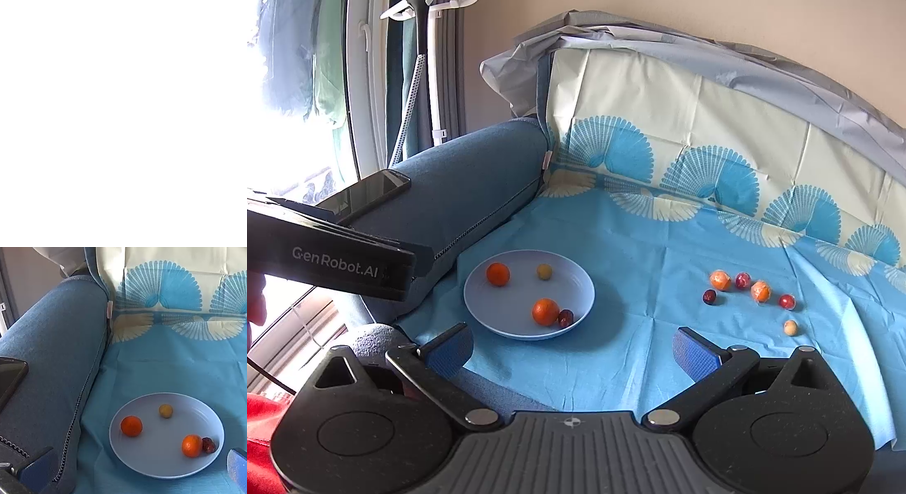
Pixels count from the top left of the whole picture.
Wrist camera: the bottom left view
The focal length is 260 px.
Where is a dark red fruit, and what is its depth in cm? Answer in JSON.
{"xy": [209, 444], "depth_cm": 41.3}
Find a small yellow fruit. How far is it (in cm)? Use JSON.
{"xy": [166, 410], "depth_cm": 48.7}
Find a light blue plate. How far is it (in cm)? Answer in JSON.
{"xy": [138, 464], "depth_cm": 40.0}
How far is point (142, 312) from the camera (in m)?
0.79
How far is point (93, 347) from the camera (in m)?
0.61
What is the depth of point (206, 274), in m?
0.73
